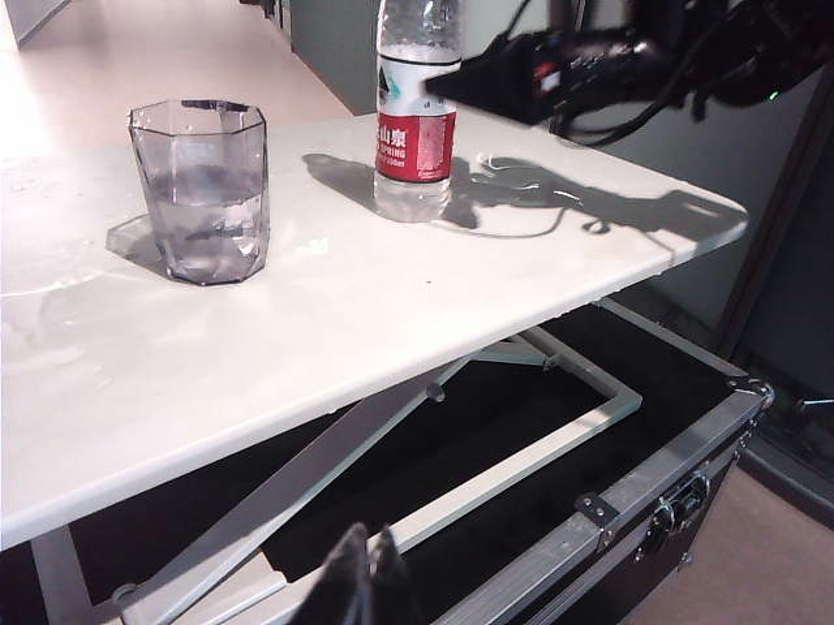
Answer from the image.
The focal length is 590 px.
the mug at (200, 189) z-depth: 35.9 cm
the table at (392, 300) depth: 40.3 cm
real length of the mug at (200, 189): 12.2 cm
